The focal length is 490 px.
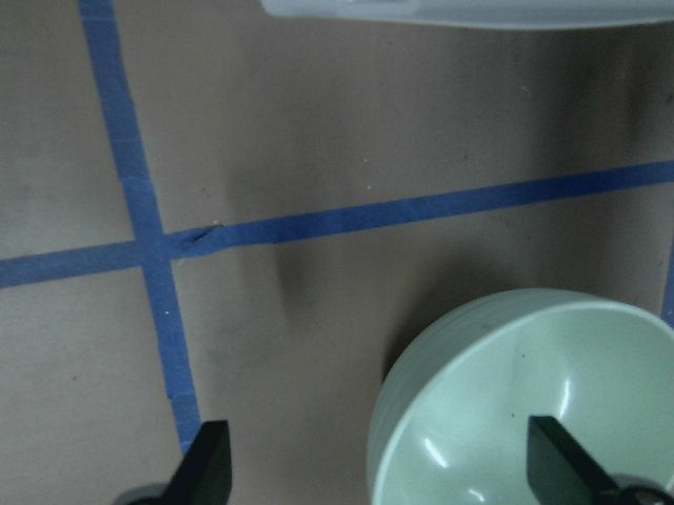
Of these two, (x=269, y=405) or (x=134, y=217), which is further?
(x=269, y=405)

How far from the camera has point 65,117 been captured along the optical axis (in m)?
0.156

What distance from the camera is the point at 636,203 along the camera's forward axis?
0.221m

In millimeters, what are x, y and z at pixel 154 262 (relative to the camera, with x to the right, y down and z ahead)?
(-67, 4, 177)

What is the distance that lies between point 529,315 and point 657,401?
8.8cm

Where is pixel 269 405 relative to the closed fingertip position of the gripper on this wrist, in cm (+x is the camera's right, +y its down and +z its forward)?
(-4.1, 0.7, 4.7)

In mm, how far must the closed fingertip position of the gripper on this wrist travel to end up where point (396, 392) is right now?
16

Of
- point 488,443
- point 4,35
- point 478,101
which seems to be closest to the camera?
point 4,35

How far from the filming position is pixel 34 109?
153 mm

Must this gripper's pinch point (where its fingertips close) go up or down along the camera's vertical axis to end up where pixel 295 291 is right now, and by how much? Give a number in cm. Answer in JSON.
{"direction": "up", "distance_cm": 4.2}

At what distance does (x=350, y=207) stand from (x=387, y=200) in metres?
0.015

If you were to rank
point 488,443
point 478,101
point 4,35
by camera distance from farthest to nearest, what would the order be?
point 488,443 > point 478,101 > point 4,35

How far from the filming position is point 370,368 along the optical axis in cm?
21.4

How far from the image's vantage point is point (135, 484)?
20.3cm

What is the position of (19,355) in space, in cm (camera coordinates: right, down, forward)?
(-11.5, 3.7, 17.5)

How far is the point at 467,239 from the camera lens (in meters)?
0.206

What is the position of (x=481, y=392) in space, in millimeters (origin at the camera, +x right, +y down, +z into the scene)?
(66, 65, 228)

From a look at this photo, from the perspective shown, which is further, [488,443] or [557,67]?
[488,443]

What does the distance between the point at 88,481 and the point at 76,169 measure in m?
0.126

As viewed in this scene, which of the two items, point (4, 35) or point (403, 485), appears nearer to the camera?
point (4, 35)

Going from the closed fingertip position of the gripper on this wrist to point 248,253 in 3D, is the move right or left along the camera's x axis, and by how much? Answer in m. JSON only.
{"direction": "left", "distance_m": 0.046}

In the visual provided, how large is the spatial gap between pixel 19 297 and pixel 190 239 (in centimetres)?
6.1

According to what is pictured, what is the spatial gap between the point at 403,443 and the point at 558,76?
16.5 cm

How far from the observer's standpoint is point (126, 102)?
15.9 cm

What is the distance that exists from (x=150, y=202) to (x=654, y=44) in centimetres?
20.9

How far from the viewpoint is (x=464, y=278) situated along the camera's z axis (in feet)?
0.693

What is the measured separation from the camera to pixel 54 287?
17.1cm
